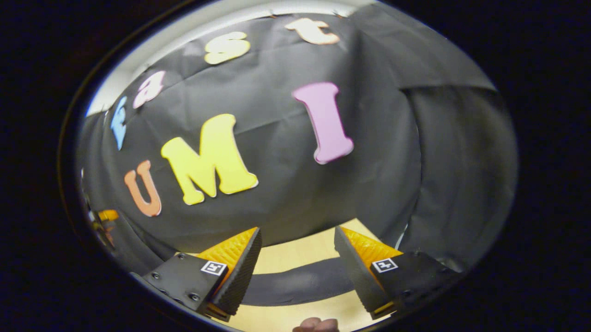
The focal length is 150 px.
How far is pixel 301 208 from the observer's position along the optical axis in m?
0.602

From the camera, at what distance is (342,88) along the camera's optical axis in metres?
0.505

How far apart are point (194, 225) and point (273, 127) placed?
671mm

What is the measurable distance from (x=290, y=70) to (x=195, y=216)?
87.4cm

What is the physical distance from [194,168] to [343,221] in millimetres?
725

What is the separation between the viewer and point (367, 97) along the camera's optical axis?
0.522 meters

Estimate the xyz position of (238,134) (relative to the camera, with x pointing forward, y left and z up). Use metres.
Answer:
(0.517, 0.217, 0.150)

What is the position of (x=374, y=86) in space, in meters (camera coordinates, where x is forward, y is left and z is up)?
(0.511, -0.359, 0.433)

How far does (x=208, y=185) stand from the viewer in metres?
0.546

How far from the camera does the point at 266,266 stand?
0.464 meters

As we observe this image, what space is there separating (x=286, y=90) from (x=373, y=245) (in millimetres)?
594

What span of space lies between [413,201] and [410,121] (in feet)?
1.706

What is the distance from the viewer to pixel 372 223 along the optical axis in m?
0.657

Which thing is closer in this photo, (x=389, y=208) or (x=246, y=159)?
(x=246, y=159)

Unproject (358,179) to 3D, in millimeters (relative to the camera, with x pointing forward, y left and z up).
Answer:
(595, -265, -49)

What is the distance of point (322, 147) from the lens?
54.3 centimetres

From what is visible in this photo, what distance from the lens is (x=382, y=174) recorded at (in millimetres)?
600

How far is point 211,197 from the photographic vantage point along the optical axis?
55.9 centimetres

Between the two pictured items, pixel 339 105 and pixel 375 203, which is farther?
pixel 375 203

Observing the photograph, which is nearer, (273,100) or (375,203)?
(273,100)

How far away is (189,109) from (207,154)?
0.885 feet
